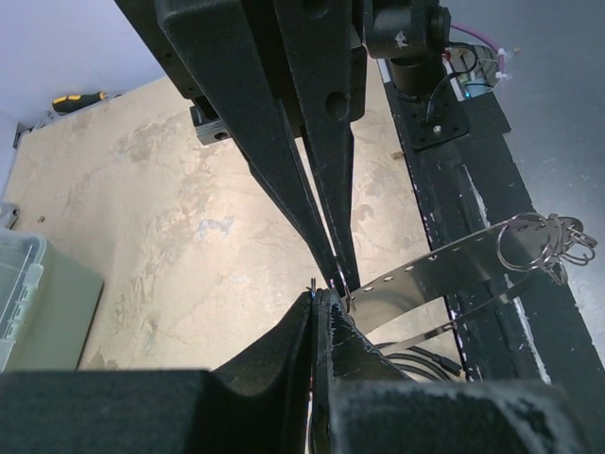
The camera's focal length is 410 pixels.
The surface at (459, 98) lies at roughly 0.489 m from the camera.
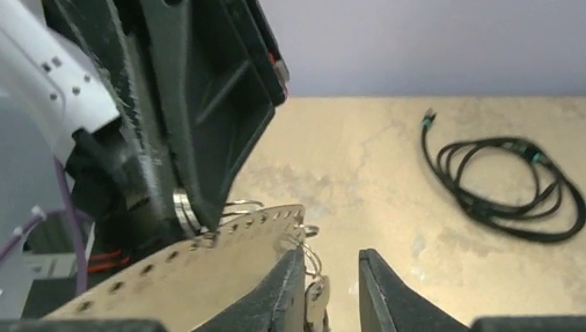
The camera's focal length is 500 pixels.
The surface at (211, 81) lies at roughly 0.196 m from the camera.
